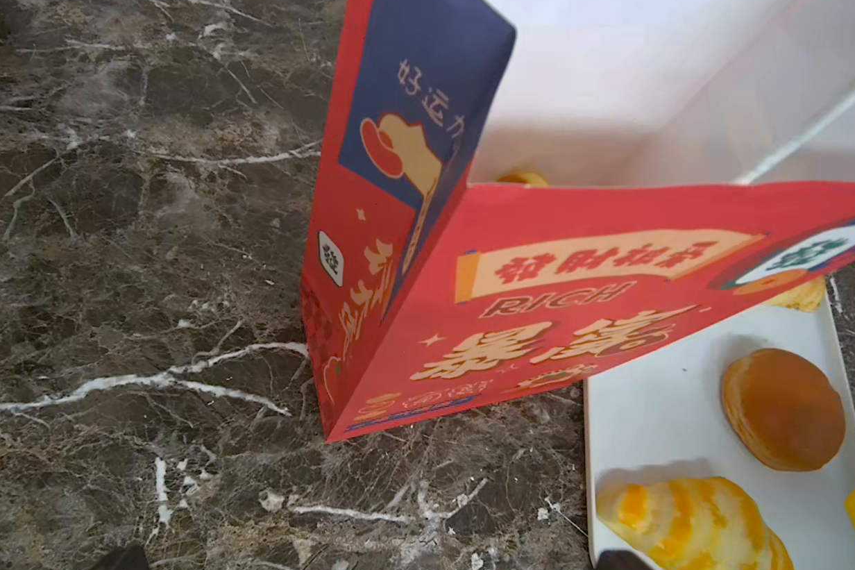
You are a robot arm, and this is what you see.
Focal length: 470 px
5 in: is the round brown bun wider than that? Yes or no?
No.
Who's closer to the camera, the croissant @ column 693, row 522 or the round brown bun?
The croissant.
